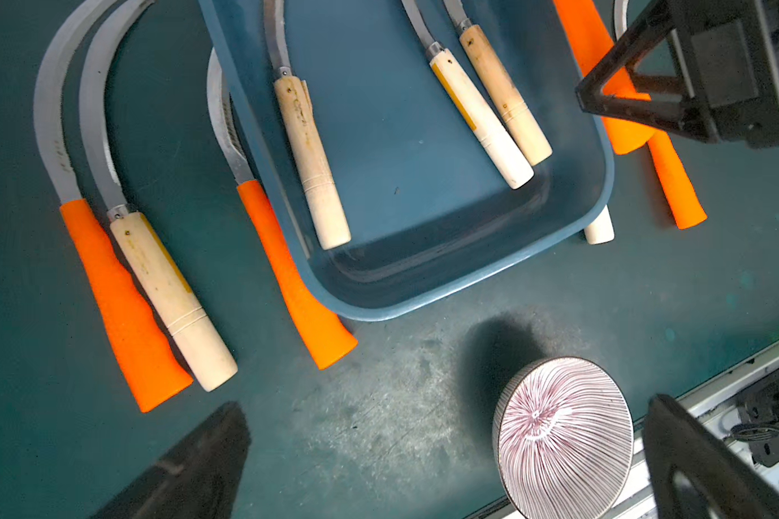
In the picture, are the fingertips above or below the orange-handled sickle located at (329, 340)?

below

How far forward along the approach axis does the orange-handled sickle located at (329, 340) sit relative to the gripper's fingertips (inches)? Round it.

6 in

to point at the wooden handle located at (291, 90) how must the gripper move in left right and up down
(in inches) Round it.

left by 4 in; up by 1 in

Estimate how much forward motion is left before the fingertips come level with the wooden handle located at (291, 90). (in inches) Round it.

9 in

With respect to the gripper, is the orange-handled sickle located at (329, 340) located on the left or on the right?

left

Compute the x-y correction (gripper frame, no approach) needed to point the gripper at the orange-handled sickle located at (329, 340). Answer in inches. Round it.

left by 3 in; down by 5 in

